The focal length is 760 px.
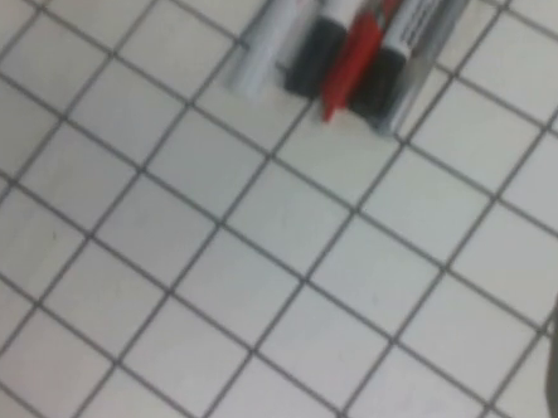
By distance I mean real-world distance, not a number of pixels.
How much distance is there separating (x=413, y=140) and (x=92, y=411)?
0.187 meters

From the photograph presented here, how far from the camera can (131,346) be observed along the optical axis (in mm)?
346

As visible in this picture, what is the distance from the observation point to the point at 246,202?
1.142 ft

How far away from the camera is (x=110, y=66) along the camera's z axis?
0.371m

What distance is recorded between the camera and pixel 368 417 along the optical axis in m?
0.324

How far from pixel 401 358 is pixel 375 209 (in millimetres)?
66

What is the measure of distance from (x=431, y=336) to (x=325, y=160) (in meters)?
0.091

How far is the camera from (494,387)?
31.7 cm

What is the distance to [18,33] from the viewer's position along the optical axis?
382mm

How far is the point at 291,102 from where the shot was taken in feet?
1.155

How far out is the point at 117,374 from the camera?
345 mm

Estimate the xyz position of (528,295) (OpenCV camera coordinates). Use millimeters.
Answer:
(106, 37, 320)

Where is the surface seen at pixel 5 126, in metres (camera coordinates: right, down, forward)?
(-0.131, -0.040, 0.375)

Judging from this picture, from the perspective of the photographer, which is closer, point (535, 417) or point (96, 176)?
point (535, 417)

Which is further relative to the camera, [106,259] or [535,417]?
[106,259]

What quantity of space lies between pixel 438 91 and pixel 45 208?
19.0 centimetres

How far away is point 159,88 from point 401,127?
116mm

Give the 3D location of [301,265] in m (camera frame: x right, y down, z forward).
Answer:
(0.010, 0.025, 0.339)

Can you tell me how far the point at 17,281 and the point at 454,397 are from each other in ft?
0.669

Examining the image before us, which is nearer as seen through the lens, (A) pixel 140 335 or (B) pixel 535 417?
(B) pixel 535 417

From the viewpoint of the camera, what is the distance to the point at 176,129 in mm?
360
